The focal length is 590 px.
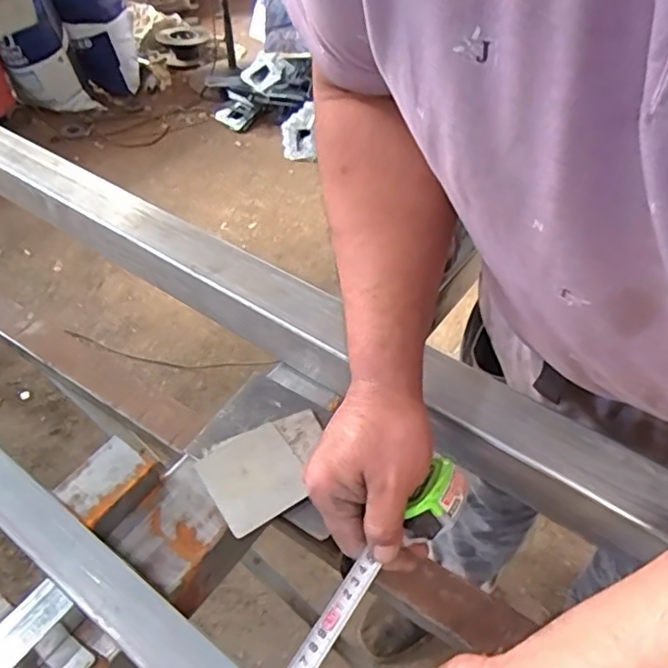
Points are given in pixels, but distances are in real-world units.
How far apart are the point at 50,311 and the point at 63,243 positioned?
290 millimetres

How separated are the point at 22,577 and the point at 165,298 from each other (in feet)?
2.58

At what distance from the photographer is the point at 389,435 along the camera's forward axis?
0.39 meters

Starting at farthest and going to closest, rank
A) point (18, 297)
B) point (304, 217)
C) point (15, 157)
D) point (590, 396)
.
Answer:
point (304, 217), point (18, 297), point (15, 157), point (590, 396)

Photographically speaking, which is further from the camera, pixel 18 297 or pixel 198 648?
pixel 18 297

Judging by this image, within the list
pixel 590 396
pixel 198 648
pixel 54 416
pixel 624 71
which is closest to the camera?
pixel 624 71

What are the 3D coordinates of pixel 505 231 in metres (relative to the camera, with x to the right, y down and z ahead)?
(0.097, -0.058, 0.343)

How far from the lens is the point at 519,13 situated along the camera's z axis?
24.2 centimetres

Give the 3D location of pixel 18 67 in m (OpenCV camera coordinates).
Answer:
(-1.111, -0.937, 2.017)

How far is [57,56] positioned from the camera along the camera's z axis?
2126mm

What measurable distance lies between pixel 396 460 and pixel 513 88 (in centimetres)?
22.5

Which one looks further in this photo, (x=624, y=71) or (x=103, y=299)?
(x=103, y=299)

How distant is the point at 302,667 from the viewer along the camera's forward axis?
0.36 metres

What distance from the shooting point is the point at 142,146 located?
210.1cm

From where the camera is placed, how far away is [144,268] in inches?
25.70

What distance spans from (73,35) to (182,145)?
590 mm

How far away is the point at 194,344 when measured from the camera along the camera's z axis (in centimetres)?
154.7

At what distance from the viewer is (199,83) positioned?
2.33 m

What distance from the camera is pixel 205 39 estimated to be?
253.1 centimetres

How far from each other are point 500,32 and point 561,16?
0.03 m

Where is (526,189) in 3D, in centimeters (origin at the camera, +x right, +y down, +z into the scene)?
(9.6, -7.2, 30.4)

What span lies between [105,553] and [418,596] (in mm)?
267

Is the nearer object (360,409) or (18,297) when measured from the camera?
(360,409)
